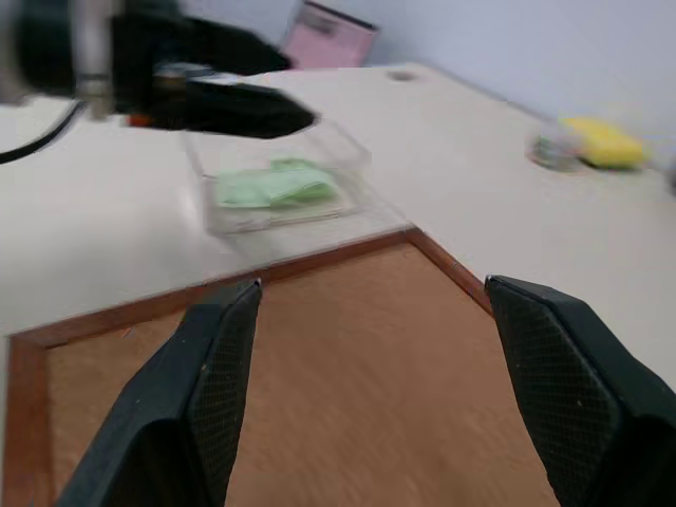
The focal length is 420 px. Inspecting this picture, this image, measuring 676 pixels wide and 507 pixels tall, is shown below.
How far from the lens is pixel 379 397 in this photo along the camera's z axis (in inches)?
8.92

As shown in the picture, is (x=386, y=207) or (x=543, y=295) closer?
(x=543, y=295)

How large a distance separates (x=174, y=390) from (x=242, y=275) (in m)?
0.238

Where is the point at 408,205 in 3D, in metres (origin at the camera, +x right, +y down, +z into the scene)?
(0.072, -0.047, 0.407)

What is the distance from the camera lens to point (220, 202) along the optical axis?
36.7 centimetres

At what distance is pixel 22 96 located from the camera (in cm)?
18.7

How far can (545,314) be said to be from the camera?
0.074 metres

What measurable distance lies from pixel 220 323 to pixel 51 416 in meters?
0.188

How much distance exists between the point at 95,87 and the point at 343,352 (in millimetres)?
188

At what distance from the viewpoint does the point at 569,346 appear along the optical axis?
6.6 cm

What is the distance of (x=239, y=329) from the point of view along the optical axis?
0.264ft

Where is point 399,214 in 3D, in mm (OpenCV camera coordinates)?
(61, -36, 389)

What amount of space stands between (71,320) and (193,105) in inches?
5.80

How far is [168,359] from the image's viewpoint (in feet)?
0.214

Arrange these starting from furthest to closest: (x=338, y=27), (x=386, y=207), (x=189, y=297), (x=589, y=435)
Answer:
(x=338, y=27)
(x=386, y=207)
(x=189, y=297)
(x=589, y=435)

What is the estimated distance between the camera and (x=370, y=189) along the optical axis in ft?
1.378

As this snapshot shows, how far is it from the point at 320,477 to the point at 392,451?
1.48 inches

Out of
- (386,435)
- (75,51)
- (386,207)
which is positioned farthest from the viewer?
(386,207)

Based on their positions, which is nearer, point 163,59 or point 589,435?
point 589,435

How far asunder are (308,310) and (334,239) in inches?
3.15

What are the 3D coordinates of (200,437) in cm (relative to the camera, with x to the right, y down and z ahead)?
(-2.0, 2.7, 6.0)

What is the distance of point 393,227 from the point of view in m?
0.369
